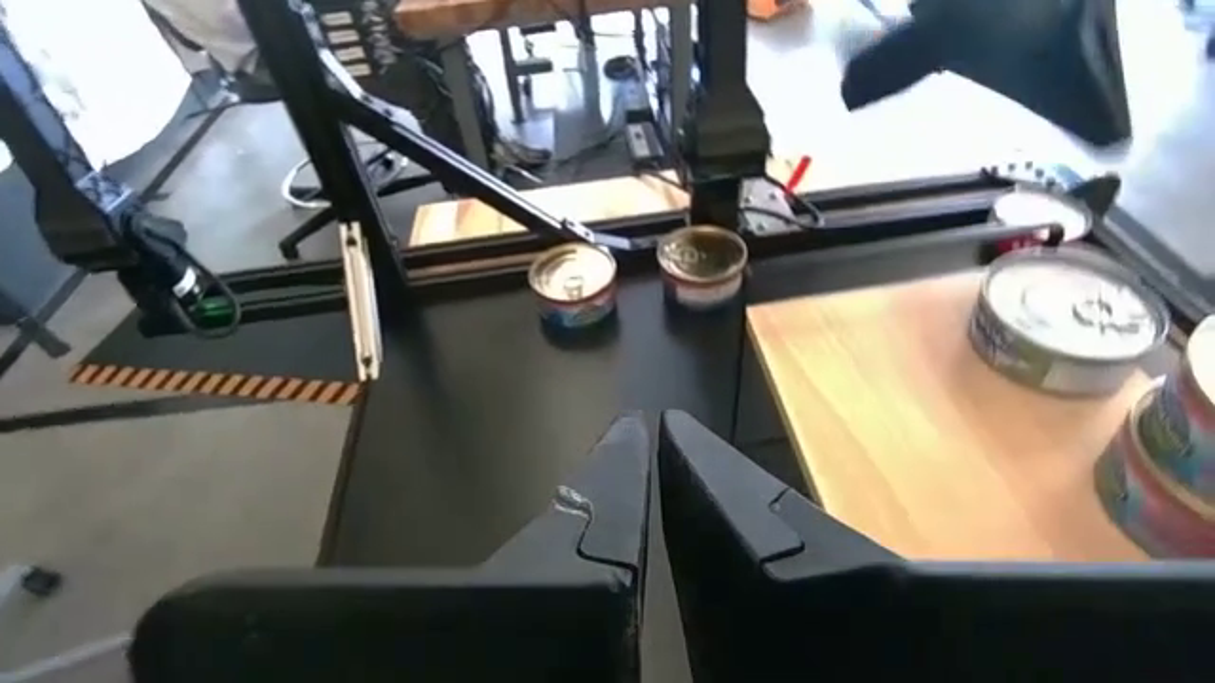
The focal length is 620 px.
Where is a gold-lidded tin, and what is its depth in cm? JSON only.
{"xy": [703, 249], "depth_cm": 62.9}
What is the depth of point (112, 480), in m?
1.593
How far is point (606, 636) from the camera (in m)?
0.035
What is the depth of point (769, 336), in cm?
38.2
